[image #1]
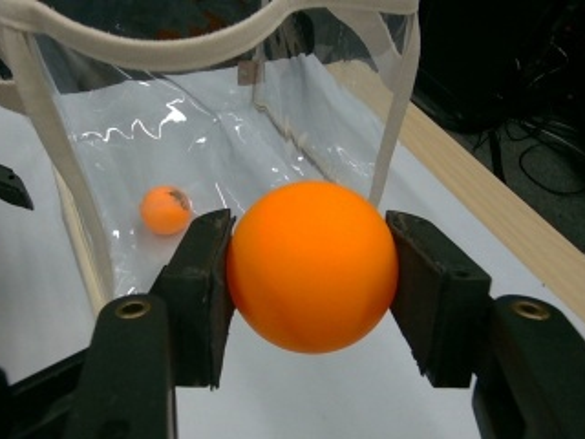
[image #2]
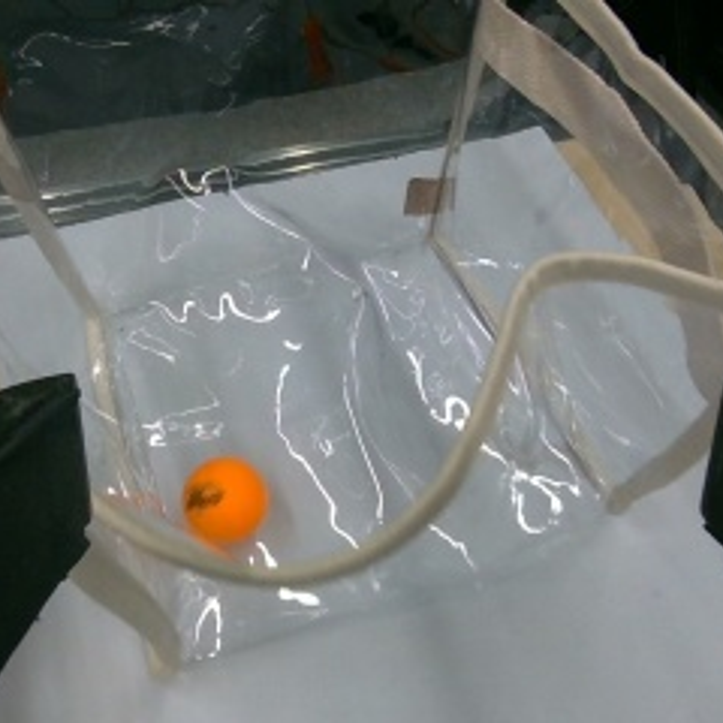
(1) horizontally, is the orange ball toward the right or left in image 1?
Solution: Left.
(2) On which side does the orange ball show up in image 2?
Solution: Left.
